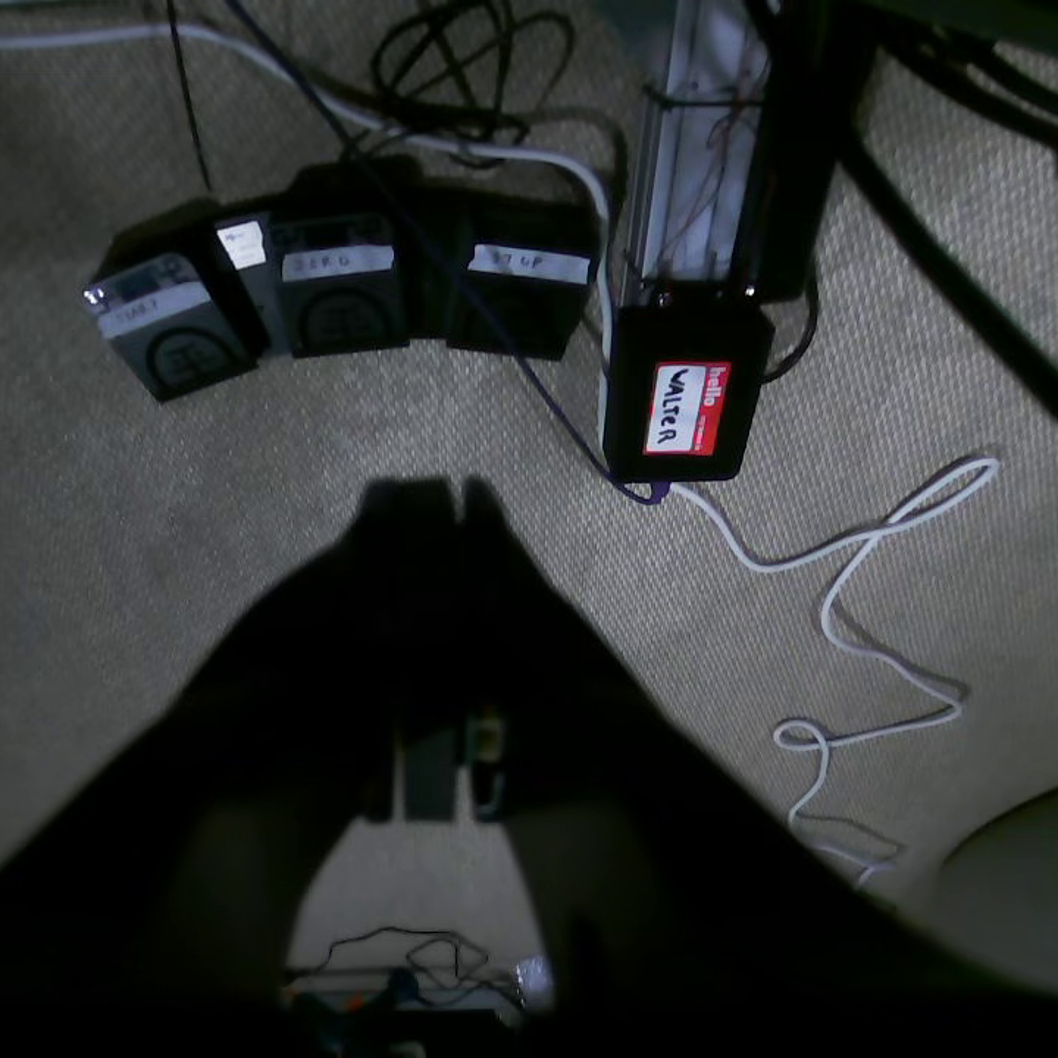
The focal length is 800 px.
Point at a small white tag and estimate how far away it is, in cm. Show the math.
Position in the image: (497, 259)
Opposite edges: (473, 256), (588, 271)
Size in the image = √((588 − 473)² + (271 − 256)²) = 116 px
Actual size ≈ 7.1 cm
Depth = focal length × actual size / size in the image = 800 × 7.1 / 116 = 49.0 cm
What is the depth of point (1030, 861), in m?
0.812
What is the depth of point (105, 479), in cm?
62.8
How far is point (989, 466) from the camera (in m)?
0.582
